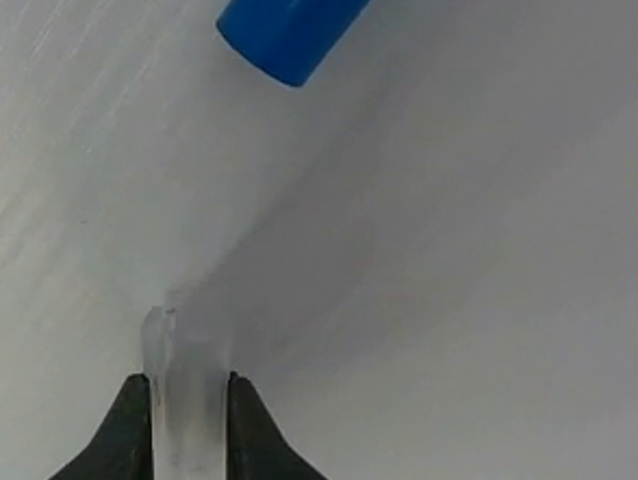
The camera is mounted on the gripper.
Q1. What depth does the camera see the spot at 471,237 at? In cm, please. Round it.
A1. Somewhere near 15cm.

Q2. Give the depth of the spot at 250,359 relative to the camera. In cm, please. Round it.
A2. It's 15cm away.

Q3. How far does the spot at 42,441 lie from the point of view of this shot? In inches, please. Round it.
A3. Depth: 6in.

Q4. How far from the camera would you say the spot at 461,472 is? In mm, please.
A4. About 176mm.

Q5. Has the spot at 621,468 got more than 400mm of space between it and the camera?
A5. No

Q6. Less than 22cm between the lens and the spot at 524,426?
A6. Yes

